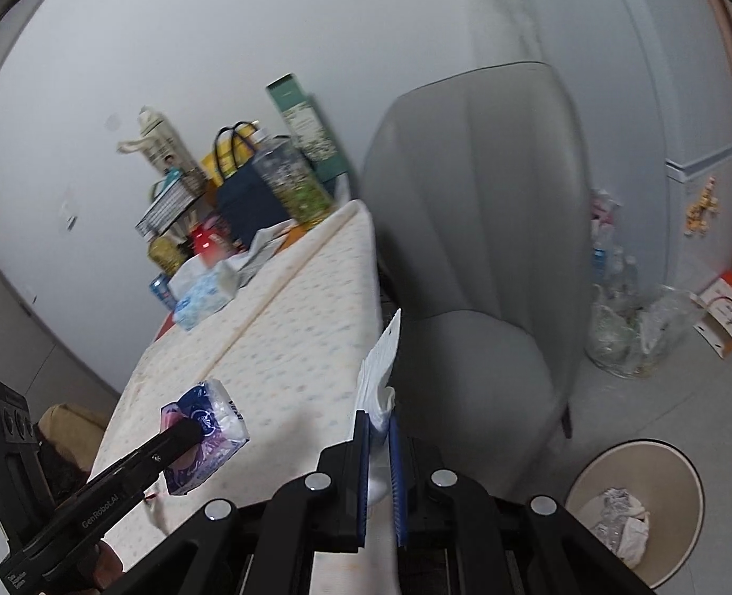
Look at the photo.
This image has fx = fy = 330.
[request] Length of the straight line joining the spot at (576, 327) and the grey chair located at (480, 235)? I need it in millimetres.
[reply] Roughly 250 millimeters
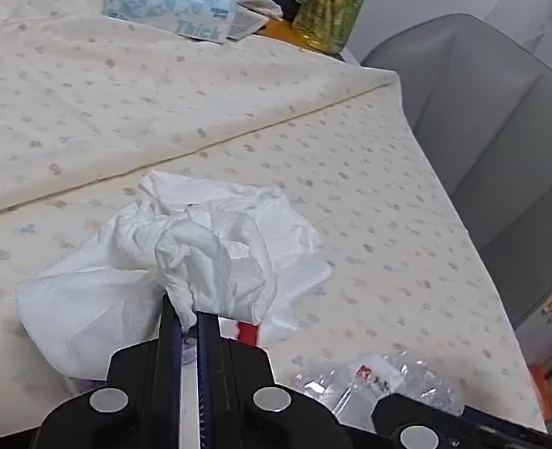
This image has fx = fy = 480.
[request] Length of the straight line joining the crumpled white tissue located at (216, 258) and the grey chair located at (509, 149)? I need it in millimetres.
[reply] Roughly 719 millimeters
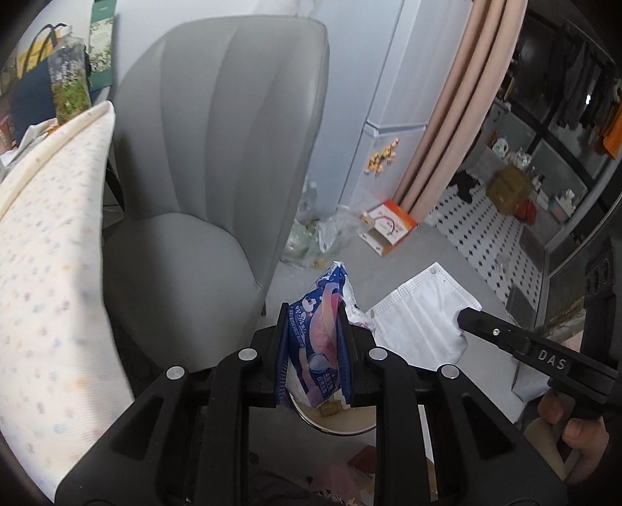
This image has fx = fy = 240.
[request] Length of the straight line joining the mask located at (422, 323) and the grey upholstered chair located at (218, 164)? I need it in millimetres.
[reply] Roughly 434 millimeters
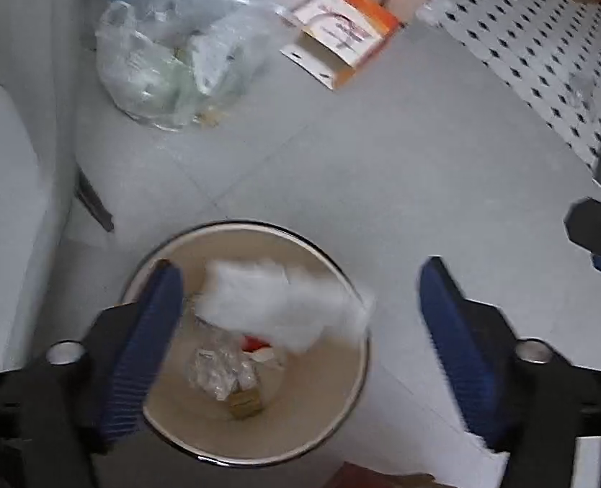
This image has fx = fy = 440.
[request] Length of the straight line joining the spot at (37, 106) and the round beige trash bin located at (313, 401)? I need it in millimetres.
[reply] Roughly 423 millimeters
